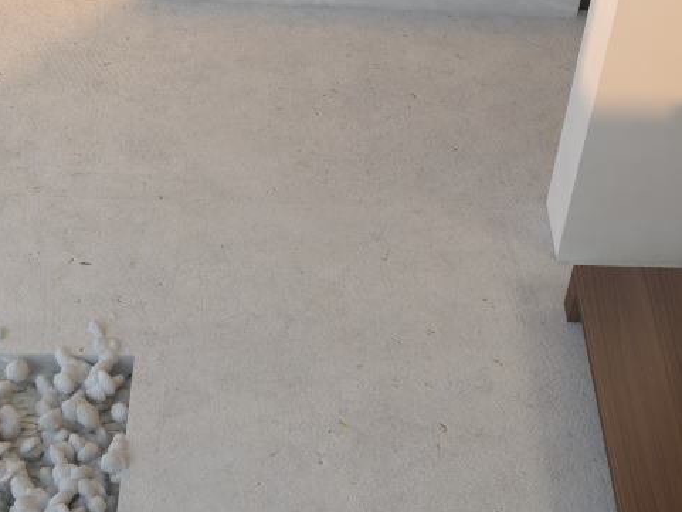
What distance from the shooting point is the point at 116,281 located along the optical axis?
7.65 feet

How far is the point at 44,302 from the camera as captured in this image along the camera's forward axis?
2.29 metres

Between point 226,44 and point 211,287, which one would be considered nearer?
point 211,287

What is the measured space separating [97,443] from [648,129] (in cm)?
109

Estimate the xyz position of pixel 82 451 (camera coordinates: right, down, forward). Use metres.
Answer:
(-0.42, 0.32, 2.05)

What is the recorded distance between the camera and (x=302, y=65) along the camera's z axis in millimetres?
2828

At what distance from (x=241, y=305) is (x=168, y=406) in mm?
265

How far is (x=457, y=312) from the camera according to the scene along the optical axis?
2.31m

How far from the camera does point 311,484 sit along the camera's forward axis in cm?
202

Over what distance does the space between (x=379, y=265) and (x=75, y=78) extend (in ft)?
2.70

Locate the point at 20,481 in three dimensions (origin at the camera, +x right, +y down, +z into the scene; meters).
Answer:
(-0.51, 0.36, 1.99)

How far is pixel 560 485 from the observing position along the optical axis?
2038 mm

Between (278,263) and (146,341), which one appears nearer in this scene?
(146,341)

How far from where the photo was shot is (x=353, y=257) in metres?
2.41

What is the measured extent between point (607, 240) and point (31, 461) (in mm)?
1129

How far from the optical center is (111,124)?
8.70 ft

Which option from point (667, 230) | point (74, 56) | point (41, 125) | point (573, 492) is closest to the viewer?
point (573, 492)

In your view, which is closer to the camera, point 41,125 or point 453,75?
point 41,125

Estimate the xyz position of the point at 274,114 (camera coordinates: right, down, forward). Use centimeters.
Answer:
(-14, -29, 270)

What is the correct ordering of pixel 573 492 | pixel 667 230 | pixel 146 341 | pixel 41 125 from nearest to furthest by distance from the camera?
pixel 573 492 → pixel 146 341 → pixel 667 230 → pixel 41 125

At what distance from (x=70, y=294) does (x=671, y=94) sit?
1118mm

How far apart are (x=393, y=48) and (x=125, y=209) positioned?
78 cm

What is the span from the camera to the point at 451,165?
2614mm
